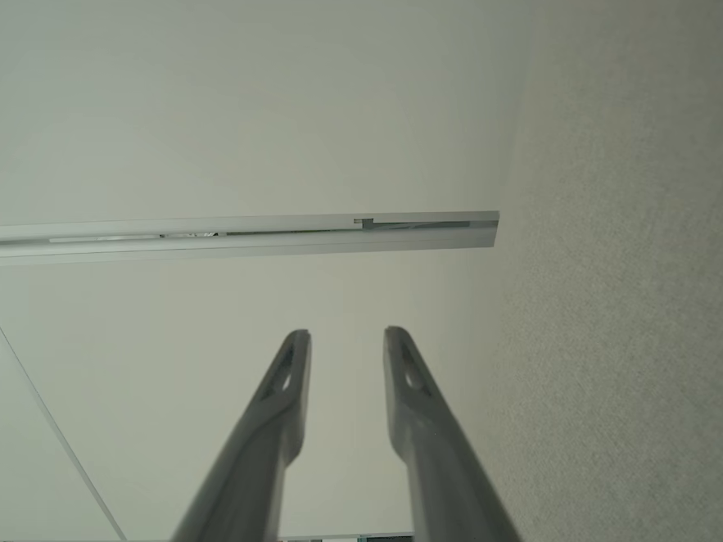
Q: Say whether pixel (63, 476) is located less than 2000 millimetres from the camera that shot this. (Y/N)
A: Y.
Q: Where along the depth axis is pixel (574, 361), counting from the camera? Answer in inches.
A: 10.0 inches.
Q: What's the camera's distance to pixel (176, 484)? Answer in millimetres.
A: 992 millimetres.
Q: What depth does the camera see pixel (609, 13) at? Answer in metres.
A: 0.241 metres.
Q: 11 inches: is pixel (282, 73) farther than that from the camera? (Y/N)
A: Y.
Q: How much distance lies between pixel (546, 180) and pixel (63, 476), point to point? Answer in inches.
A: 49.4 inches.
